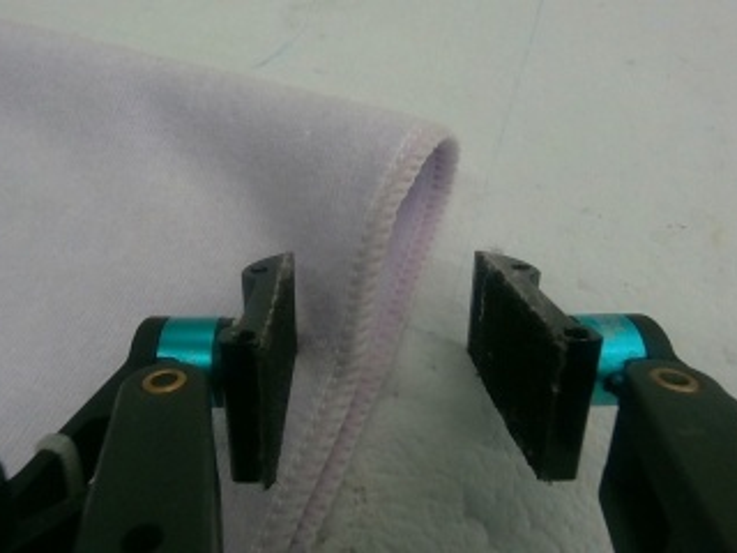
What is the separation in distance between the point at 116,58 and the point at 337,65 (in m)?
0.06

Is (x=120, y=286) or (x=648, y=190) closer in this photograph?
(x=120, y=286)

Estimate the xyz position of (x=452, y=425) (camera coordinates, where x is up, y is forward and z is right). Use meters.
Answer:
(-0.030, 0.103, 0.017)

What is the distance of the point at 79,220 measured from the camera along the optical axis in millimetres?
120

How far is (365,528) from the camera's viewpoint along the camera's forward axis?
94 millimetres

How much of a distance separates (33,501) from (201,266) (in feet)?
0.19

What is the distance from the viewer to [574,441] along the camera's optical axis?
73 millimetres

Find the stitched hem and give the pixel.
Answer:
(388, 286)

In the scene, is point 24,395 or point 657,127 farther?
point 657,127

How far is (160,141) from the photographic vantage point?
0.399 ft

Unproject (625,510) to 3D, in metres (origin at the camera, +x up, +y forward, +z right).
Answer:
(-0.032, 0.070, 0.035)

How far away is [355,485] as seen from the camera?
97 millimetres

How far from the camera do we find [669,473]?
58 millimetres

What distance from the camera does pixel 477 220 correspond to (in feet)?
0.41

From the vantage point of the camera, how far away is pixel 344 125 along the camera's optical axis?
0.10m

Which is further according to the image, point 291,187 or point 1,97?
point 1,97

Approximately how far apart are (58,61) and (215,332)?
0.346ft

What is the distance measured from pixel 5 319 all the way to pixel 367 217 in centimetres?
8.5
